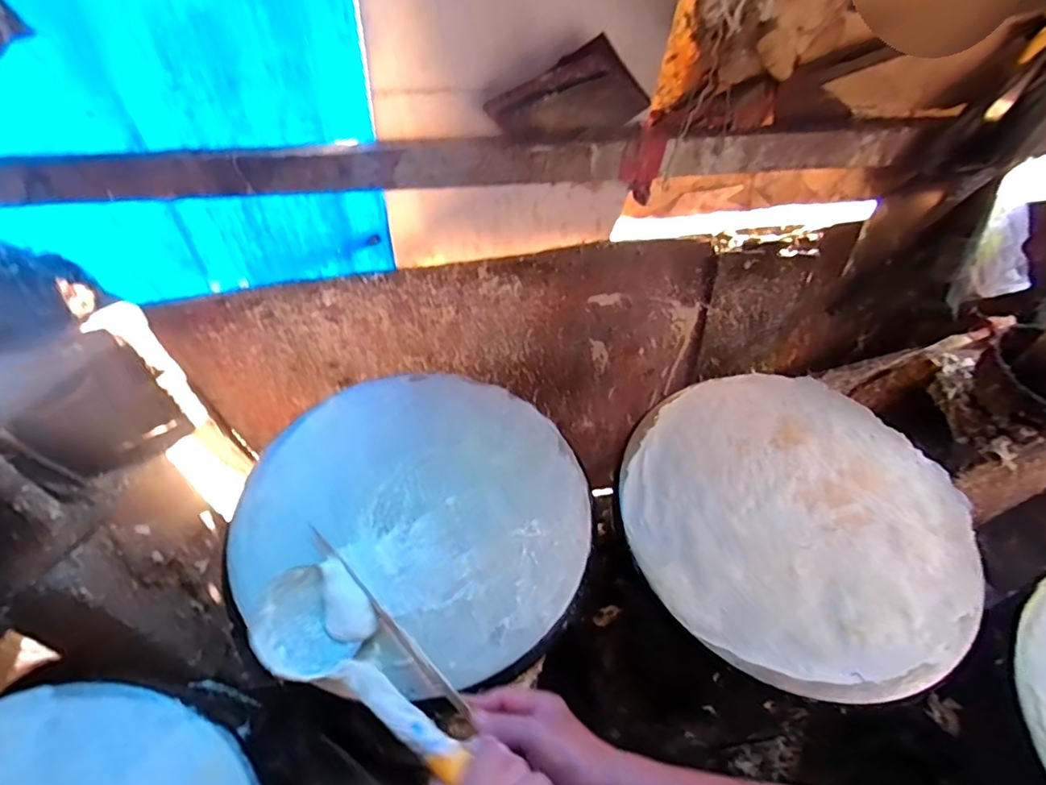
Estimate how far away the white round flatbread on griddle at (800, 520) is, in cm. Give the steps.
Endpoints: (625, 538), (975, 538)
Real size ≈ 38.5 cm
Apparent size = 975 - 625 = 350 px
Focal length ≈ 570 px
Depth = focal length * real size / apparent size = 570 * 38.5 / 350 = 62.7 cm
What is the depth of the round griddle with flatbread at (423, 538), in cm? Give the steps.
Endpoints: (226, 538), (592, 536)
Real size ≈ 39.0 cm
Apparent size = sqrt((592 - 226)^2 + (538 - 536)^2) = 366 px
Depth = focal length * real size / apparent size = 570 * 39.0 / 366 = 60.7 cm
